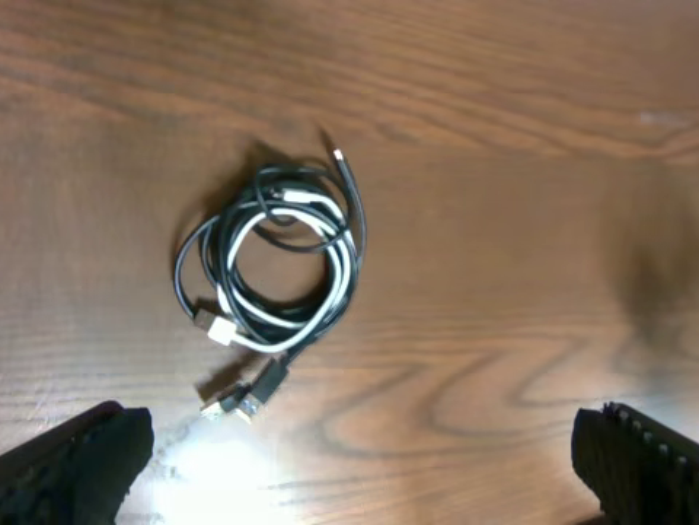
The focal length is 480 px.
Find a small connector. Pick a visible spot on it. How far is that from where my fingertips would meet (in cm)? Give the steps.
Where the fingertips would meet: at (359, 430), depth ≈ 9.5 cm
Small connector: at (242, 398), depth ≈ 31.8 cm
Forward = object depth - fingertip depth = 31.8 - 9.5 = 22.3 cm
Right of the fingertips ≈ -8.1 cm
Down from the fingertips ≈ 5.7 cm
Distance = √(forward² + right² + down²) = √(22.3² + (-8.1)² + 5.7²) = 24.4 cm
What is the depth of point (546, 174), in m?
0.437
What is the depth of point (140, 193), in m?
0.293
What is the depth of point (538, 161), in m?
0.431
